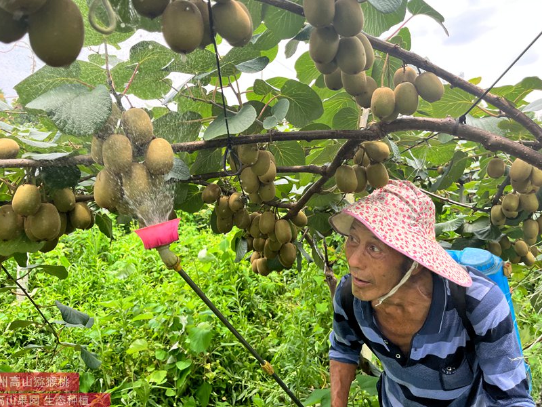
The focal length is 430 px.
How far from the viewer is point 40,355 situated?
9.07 ft

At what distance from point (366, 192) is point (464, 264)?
66 cm

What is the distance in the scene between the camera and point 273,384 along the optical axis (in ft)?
8.54

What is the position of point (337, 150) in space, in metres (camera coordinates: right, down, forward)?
(0.23, -0.19, 1.52)

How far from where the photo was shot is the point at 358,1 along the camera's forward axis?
33.7 inches

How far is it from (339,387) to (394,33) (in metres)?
1.19

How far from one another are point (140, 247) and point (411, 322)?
345 cm

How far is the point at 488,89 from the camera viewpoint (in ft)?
3.41

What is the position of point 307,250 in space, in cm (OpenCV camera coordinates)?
(32, 41, 373)

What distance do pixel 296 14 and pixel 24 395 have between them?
87.0 inches

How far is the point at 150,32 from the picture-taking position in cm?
70

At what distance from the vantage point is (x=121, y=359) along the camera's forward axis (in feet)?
9.12

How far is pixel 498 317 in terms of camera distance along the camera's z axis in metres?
1.11

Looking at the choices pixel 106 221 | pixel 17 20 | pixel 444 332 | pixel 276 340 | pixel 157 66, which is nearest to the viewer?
pixel 17 20

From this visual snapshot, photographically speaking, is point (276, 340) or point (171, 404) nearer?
point (171, 404)

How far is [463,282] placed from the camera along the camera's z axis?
1.10m

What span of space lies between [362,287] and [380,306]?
127mm

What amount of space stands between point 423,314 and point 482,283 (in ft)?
0.58

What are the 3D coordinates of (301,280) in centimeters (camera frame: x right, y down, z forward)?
(25, 62, 347)

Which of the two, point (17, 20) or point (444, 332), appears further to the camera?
point (444, 332)

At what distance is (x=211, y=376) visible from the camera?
8.25ft

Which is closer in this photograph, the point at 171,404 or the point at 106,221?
the point at 106,221

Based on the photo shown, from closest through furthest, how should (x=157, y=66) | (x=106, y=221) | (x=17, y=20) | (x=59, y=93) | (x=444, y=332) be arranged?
(x=17, y=20)
(x=59, y=93)
(x=157, y=66)
(x=444, y=332)
(x=106, y=221)
